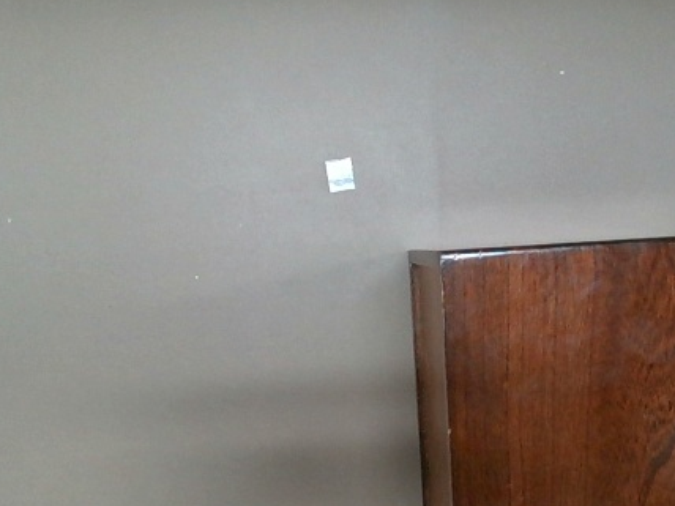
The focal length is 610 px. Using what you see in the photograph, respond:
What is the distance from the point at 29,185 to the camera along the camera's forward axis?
590 millimetres

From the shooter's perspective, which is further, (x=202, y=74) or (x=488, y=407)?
(x=202, y=74)

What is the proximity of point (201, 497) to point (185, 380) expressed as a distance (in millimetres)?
117

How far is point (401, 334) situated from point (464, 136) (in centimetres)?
19.8

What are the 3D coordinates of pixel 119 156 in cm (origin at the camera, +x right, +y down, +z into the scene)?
(-20.4, -8.9, 58.9)

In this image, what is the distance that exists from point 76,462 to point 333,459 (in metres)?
0.252

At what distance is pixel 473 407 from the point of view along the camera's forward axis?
37.5 cm

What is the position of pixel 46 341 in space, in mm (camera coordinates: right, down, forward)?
(-279, 86, 589)

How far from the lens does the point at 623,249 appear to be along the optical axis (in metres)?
0.373

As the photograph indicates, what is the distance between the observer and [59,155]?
58.9 cm

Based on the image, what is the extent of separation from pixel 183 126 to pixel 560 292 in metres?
0.381

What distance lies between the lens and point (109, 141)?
1.931 ft

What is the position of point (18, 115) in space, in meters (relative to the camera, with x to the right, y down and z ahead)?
(-0.298, -0.127, 0.590)

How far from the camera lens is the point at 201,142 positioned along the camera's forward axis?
588 mm

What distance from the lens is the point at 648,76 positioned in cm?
58.1

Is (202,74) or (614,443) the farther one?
(202,74)

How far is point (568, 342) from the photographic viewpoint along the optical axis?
1.226 feet

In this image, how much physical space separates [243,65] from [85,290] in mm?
260

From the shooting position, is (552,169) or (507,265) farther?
(552,169)

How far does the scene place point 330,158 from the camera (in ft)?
1.922

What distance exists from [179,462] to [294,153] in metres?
0.319
